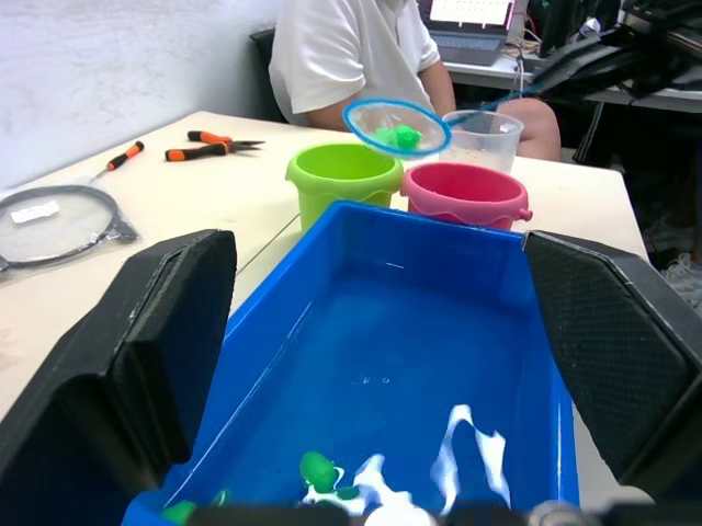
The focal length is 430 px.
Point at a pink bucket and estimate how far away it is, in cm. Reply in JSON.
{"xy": [476, 192], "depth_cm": 42.3}
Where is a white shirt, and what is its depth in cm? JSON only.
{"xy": [340, 49], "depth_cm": 84.6}
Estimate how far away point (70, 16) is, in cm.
59.7
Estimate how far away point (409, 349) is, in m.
0.32
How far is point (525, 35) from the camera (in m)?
1.34
